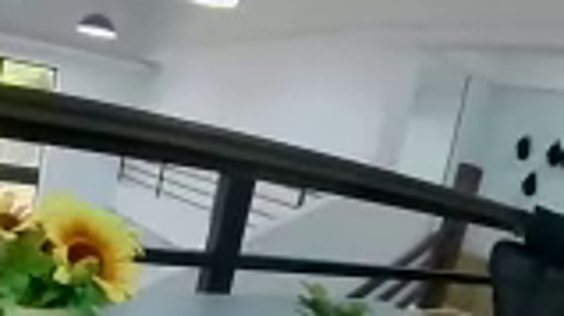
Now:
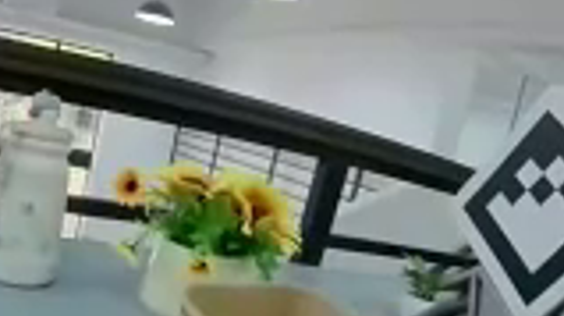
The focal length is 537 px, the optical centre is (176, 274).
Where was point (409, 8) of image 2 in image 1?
[349, 11]
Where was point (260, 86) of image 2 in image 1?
[194, 102]
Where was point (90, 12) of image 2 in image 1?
[30, 27]
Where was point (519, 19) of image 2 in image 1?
[460, 17]
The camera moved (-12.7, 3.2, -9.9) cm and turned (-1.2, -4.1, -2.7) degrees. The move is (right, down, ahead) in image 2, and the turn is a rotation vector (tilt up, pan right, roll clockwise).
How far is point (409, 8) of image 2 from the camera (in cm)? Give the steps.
In image 1: (349, 11)
Lens distortion: too large to triangulate
Depth by eye ≈ 442.6 cm
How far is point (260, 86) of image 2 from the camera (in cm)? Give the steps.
In image 1: (194, 102)
Lens distortion: too large to triangulate
Depth by eye ≈ 610.1 cm
